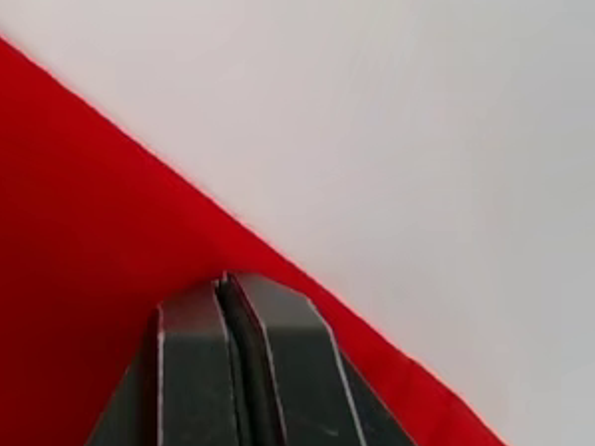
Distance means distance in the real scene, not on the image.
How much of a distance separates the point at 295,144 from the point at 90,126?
0.086ft

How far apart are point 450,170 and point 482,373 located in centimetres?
2.7

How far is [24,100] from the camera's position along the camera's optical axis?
3.70 inches

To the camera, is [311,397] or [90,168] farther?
[90,168]

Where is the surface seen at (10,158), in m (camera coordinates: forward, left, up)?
(0.093, 0.036, 0.008)

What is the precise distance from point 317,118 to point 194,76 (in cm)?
1.7

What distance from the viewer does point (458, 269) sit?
10.8 cm

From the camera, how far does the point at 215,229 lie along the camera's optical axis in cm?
10.5

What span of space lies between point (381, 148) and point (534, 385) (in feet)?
0.122

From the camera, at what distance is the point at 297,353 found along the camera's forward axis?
71 mm

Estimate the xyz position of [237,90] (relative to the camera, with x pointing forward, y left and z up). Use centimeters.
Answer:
(9.9, 0.8, 1.7)

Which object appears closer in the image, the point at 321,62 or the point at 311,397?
the point at 311,397

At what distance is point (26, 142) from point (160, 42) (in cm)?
2.1

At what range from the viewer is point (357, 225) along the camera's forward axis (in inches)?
4.06

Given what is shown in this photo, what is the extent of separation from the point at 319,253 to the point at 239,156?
1.6 cm

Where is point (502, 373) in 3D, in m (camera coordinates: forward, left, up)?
(0.107, -0.026, -0.020)

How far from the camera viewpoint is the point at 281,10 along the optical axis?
0.103m

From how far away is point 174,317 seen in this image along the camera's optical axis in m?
0.086

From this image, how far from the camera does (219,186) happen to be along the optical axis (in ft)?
0.316

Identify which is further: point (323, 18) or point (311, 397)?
point (323, 18)

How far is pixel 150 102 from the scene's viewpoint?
9.4 cm
